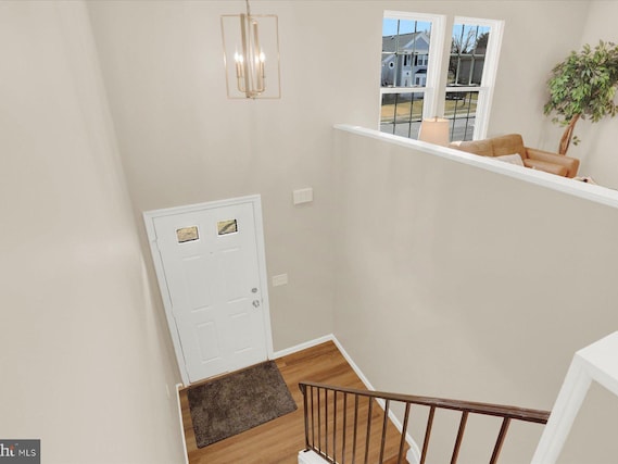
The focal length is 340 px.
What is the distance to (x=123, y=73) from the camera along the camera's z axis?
9.19ft

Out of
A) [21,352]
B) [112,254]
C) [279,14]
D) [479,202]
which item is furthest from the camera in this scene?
[279,14]

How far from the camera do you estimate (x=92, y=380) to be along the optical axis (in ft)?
2.97

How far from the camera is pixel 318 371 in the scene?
14.2 ft

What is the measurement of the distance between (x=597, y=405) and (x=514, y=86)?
17.2ft

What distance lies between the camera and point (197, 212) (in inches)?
137

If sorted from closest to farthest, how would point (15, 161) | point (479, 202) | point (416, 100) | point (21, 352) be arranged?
point (21, 352) → point (15, 161) → point (479, 202) → point (416, 100)

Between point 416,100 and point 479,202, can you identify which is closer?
point 479,202

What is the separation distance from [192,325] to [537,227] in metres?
3.46

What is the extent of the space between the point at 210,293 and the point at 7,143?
11.1ft

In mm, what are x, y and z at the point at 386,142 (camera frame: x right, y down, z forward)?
(647, -746, 2873)

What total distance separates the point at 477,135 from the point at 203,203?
4.01m

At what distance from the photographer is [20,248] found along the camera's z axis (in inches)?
23.7

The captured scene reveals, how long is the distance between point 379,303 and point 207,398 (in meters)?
2.31

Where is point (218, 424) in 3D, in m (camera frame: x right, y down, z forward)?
(-0.97, 2.07, 3.71)

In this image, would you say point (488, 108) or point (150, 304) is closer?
point (150, 304)

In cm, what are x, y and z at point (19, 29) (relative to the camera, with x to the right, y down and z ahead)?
(-75, -52, 90)

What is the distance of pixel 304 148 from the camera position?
12.0ft

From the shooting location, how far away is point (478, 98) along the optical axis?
4.81 metres

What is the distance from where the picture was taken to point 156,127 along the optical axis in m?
3.04

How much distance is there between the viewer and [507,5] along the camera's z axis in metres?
4.26

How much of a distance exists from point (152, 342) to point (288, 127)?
2309mm

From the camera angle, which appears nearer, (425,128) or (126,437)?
(126,437)
